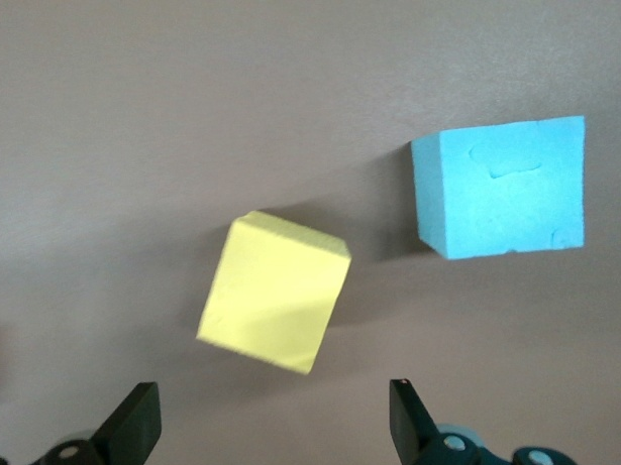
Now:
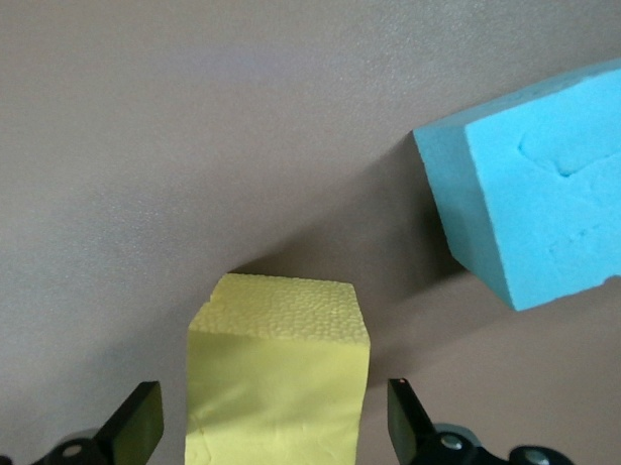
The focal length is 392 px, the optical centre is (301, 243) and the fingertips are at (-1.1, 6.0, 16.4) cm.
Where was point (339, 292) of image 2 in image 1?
[335, 239]
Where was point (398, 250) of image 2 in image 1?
[383, 224]
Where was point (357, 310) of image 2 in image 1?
[346, 249]
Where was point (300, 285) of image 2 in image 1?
[308, 229]
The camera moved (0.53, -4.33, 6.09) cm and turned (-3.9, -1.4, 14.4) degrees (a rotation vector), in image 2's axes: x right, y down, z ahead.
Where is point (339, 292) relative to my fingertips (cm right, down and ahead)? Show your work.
Same point in image 1: (335, 239)
Lens distortion: small
Without the rotation = (335, 239) rotated by (3.9, 1.4, -14.4) degrees = (339, 203)
Shift in y = 203 - 292 = -89 px
Pixels from centre = 203 - 243 = -40 px
Depth = (focal length × move down - pixels from centre × move ahead) / shift = (392 × (-4.33) - (-40) × 6.09) / (-89) = (-1697.36 - (-243.6)) / (-89) = -1453.76 / (-89) = 16.3 cm
Right of the camera = (x - centre x) × depth / focal length = (339 - 301) × 16.3 / 392 = 1.6 cm
Down from the camera = (y - centre y) × depth / focal length = (292 - 243) × 16.3 / 392 = 2.0 cm
From the fingertips = (right, down, depth) - fingertips = (1.6, 2.0, 16.3) - (-1.1, 6.0, 16.4) = (2.7, -4.0, -0.1) cm
Between the fingers? no
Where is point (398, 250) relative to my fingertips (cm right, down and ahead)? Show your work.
Same point in image 1: (383, 224)
Lens distortion: small
Without the rotation = (383, 224) rotated by (3.9, 1.4, -14.4) degrees = (383, 176)
Shift in y = 176 - 250 = -74 px
Pixels from centre = 176 - 243 = -67 px
Depth = (focal length × move down - pixels from centre × move ahead) / shift = (392 × (-4.33) - (-67) × 6.09) / (-74) = (-1697.36 - (-408.03)) / (-74) = -1289.33 / (-74) = 17.4 cm
Right of the camera = (x - centre x) × depth / focal length = (398 - 301) × 17.4 / 392 = 4.3 cm
Down from the camera = (y - centre y) × depth / focal length = (250 - 243) × 17.4 / 392 = 0.3 cm
From the fingertips = (right, down, depth) - fingertips = (4.3, 0.3, 17.4) - (-1.1, 6.0, 16.4) = (5.4, -5.7, 1.0) cm
Between the fingers? no
